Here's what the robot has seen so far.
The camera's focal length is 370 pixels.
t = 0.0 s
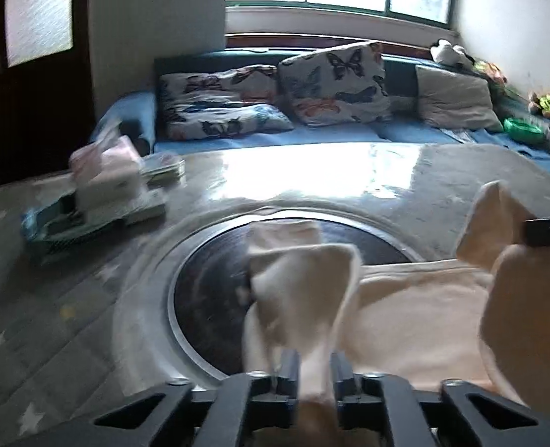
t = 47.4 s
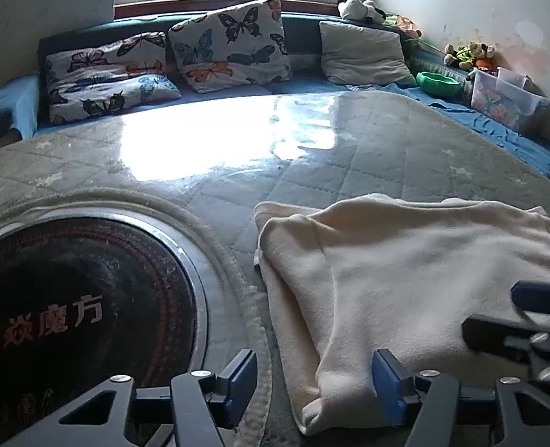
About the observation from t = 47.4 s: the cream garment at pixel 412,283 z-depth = 19.8 centimeters.
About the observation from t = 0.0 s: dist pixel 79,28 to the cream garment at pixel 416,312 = 227.0 centimeters.
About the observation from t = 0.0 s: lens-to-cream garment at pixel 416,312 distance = 28.0 centimeters.
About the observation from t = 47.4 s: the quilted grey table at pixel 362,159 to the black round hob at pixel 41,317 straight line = 33.1 centimeters.
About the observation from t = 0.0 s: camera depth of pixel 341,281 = 28.2 centimeters.
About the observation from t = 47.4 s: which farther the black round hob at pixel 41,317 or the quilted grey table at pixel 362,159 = The quilted grey table.
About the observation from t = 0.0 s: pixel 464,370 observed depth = 22.2 centimeters.
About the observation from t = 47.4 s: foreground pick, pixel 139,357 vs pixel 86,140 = Pixel 139,357.
